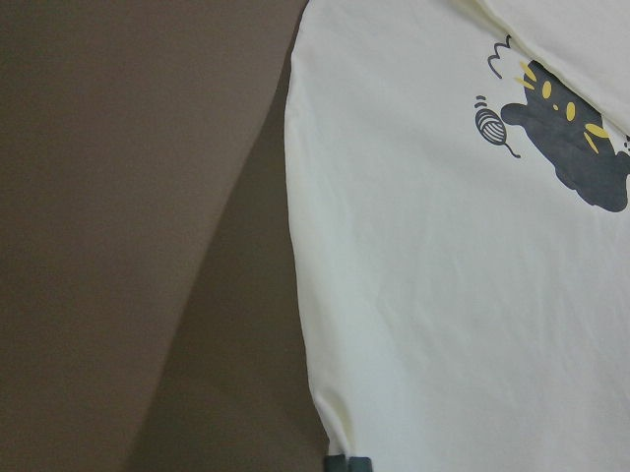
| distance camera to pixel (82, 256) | 214 millimetres. |
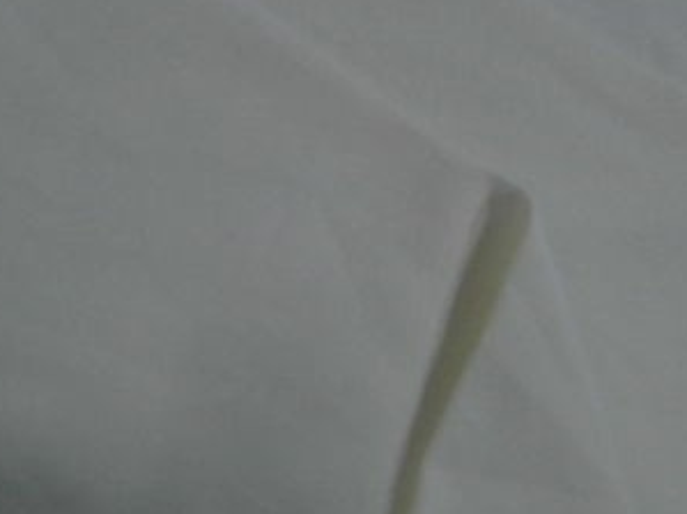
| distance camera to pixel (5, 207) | 162 millimetres. |
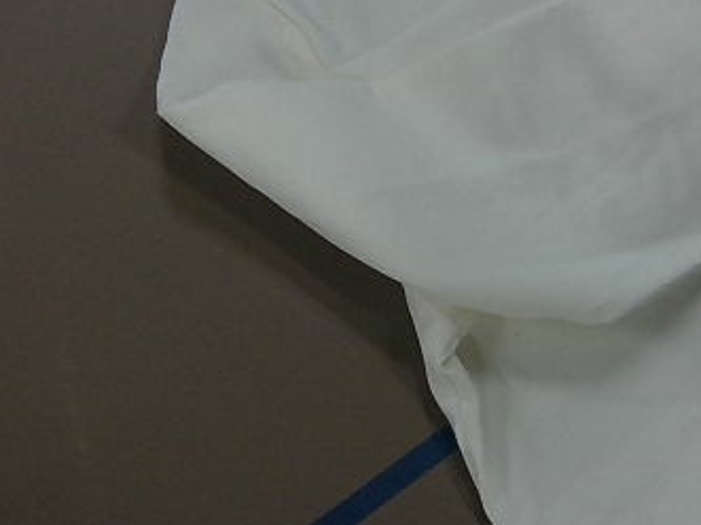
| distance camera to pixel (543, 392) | 392 millimetres. |
